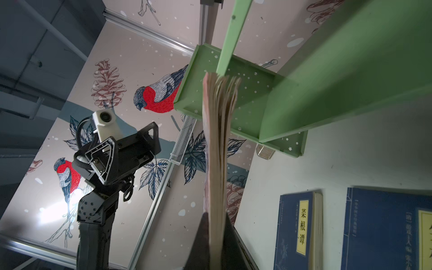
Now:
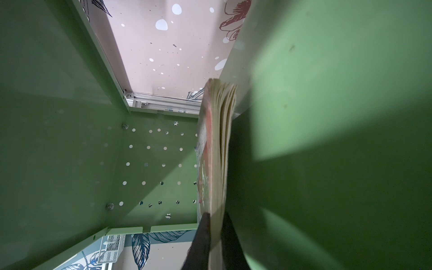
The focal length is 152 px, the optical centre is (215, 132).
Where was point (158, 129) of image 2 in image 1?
[244, 74]
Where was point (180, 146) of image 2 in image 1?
[255, 89]
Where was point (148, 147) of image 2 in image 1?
hidden
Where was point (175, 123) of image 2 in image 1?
[255, 73]
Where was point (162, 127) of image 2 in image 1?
[246, 73]
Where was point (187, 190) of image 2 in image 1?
[254, 118]
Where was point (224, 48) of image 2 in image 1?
[304, 27]
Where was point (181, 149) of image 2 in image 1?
[255, 92]
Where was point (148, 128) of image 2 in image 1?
[237, 71]
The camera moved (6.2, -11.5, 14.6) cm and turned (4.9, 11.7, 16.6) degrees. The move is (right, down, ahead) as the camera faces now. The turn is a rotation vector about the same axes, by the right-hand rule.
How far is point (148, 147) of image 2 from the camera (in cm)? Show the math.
In image 1: hidden, so can't triangulate
Estimated depth ≈ 28.3 cm
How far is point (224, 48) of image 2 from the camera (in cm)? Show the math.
In image 1: (304, 27)
Lens distortion: small, but non-square pixels can throw off triangulation
Estimated depth ≈ 45.1 cm
